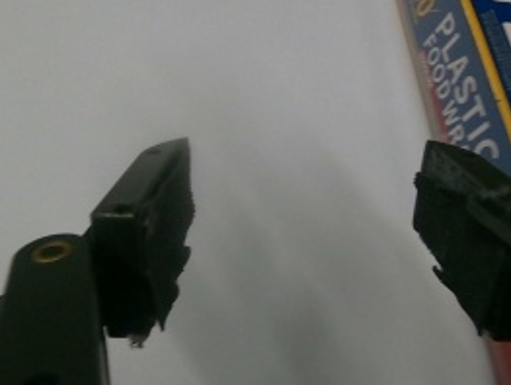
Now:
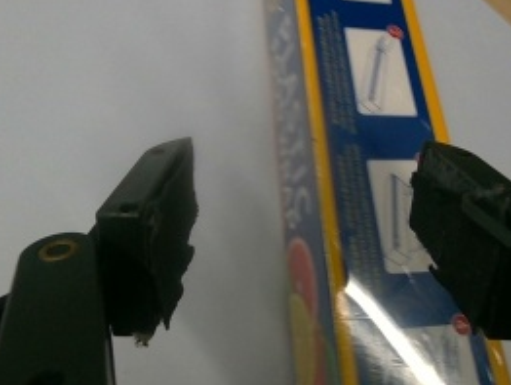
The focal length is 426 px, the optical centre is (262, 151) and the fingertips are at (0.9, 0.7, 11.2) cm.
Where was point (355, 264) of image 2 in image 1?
out of view
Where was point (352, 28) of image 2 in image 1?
[507, 22]
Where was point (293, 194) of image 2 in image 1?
[471, 148]
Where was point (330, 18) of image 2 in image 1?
[490, 15]
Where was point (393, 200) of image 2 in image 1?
out of view
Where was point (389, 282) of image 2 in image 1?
out of view
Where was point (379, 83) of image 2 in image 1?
out of view
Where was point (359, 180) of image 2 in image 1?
out of view
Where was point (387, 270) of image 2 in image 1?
out of view
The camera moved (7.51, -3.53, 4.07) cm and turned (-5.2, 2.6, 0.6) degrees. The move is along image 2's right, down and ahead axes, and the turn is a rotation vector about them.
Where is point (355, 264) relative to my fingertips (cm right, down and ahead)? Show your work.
In image 1: out of view, so can't triangulate
Depth by eye ≈ 12.8 cm
Right of the camera = (x − centre x) × depth ÷ focal length = (355 − 262) × 12.8 ÷ 426 = 2.8 cm
Down from the camera = (y − centre y) × depth ÷ focal length = (264 − 151) × 12.8 ÷ 426 = 3.4 cm
Offset = (right, down, depth) − fingertips = (2.8, 3.4, 12.8) − (0.9, 0.7, 11.2) = (1.9, 2.7, 1.6) cm
Would the fingertips close on that exact spot? no
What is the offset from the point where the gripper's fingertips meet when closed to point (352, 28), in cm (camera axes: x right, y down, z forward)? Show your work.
In image 1: (507, 22)
Lens distortion: small
With the camera's turn undone = (507, 22) rotated by (5.2, -2.6, -0.6) degrees = (488, -20)
Shift in x = 488 − 352 = 136 px
Pixels from centre = 488 − 262 = 226 px
Depth = (focal length × move right − pixels from centre × move ahead) ÷ shift = (426 × 7.51 − 226 × 4.07) ÷ 136 = (3199.26 − 919.82) ÷ 136 = 2279.44 ÷ 136 = 16.8 cm
Right of the camera = (x − centre x) × depth ÷ focal length = (352 − 262) × 16.8 ÷ 426 = 3.5 cm
Down from the camera = (y − centre y) × depth ÷ focal length = (28 − 151) × 16.8 ÷ 426 = -4.9 cm
Offset = (right, down, depth) − fingertips = (3.5, -4.9, 16.8) − (0.9, 0.7, 11.2) = (2.6, -5.6, 5.6) cm
Would the fingertips close on that exact spot? no
